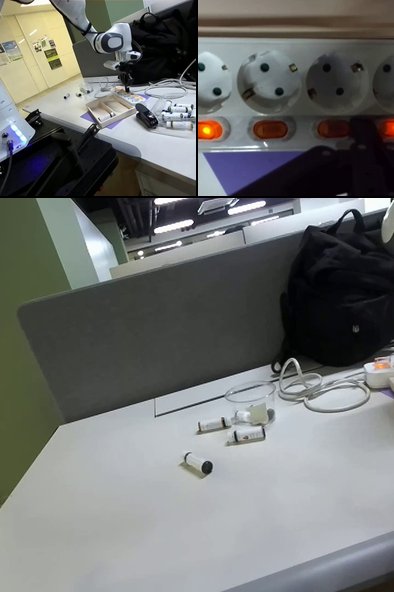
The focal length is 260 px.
direct distance the spot at pixel (293, 163)–the long white power strip at (302, 115) - 1.9 inches.
the spot at pixel (253, 43)/the spot at pixel (212, 5) closer to camera - The spot at pixel (253, 43).
the long white power strip at (302, 115) range from camera - 6.1 inches.
